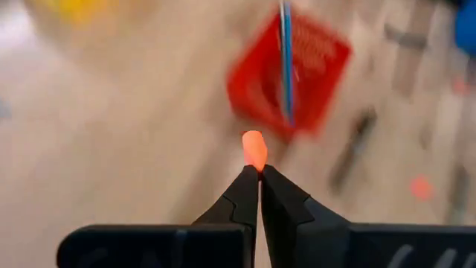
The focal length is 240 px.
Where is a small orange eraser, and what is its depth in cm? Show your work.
Pixel: (253, 149)
Edges: (243, 152), (267, 150)
Size in the image = sqrt((267 - 243)^2 + (152 - 150)^2) = 24 px
Real size ≈ 1.1 cm
Depth = focal length * real size / size in the image = 240 * 1.1 / 24 = 11.0 cm
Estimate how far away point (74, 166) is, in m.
0.24
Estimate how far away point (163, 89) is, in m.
0.29
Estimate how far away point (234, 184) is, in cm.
8.3
